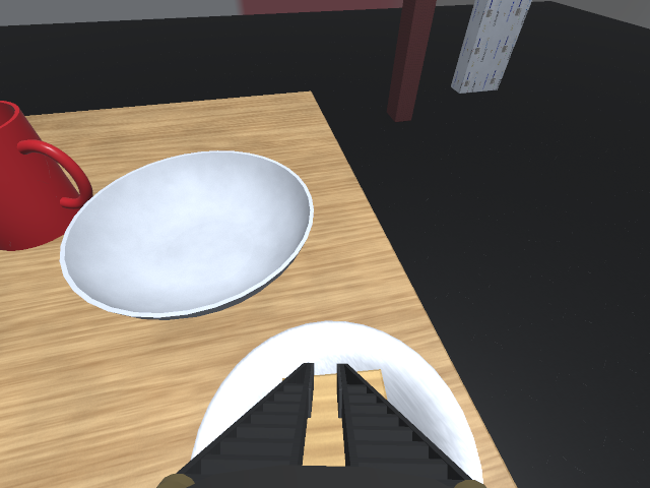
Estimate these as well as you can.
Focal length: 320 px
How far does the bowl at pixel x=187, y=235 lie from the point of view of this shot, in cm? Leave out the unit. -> 29.8
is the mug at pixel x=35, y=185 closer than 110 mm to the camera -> No
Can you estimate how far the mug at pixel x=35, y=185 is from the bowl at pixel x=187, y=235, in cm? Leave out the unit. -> 12.8
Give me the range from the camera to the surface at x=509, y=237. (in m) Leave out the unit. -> 1.265
